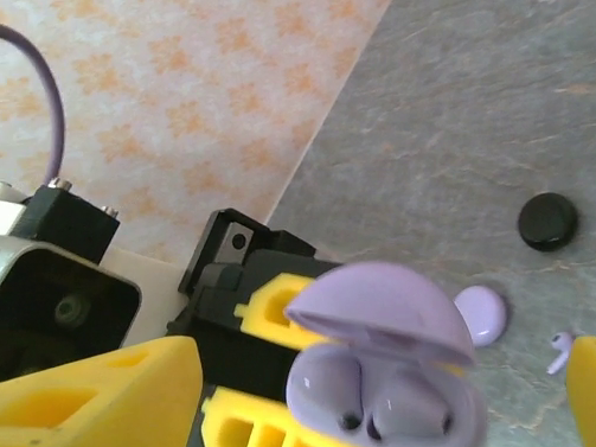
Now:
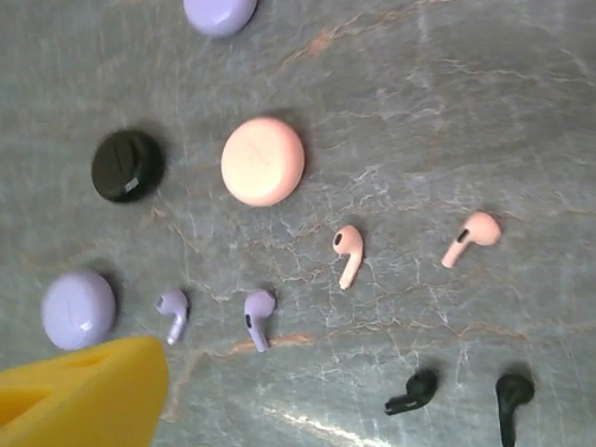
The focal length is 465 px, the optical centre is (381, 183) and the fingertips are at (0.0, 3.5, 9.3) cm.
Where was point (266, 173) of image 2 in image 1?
out of view
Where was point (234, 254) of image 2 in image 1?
out of view
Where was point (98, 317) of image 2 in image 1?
[495, 328]
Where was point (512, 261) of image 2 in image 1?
out of view
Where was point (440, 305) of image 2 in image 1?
out of view
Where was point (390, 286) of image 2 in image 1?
out of view
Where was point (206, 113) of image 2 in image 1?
out of view
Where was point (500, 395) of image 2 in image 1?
out of view
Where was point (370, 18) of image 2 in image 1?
out of view
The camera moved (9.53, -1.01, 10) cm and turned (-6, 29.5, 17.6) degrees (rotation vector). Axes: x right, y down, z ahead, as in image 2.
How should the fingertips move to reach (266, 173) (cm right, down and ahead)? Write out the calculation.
Same point in image 1: out of view, so can't triangulate
Depth by eye: about 24.8 cm
Right of the camera = (x - centre x) * depth / focal length = (266 - 381) * 24.8 / 465 = -6.1 cm
Down from the camera = (y - centre y) * depth / focal length = (173 - 183) * 24.8 / 465 = -0.5 cm
Offset = (right, down, depth) - fingertips = (-6.1, -0.5, 24.8) - (0.0, 3.5, 9.3) = (-6.1, -4.0, 15.5) cm
Between the fingers? no
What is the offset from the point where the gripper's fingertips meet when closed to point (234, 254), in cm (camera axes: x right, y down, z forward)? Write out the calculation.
Same point in image 1: out of view, so can't triangulate
Depth by eye: about 27.2 cm
Right of the camera = (x - centre x) * depth / focal length = (234 - 381) * 27.2 / 465 = -8.6 cm
Down from the camera = (y - centre y) * depth / focal length = (254 - 183) * 27.2 / 465 = 4.2 cm
Offset = (right, down, depth) - fingertips = (-8.6, 4.2, 27.2) - (0.0, 3.5, 9.3) = (-8.6, 0.7, 17.9) cm
Between the fingers? no
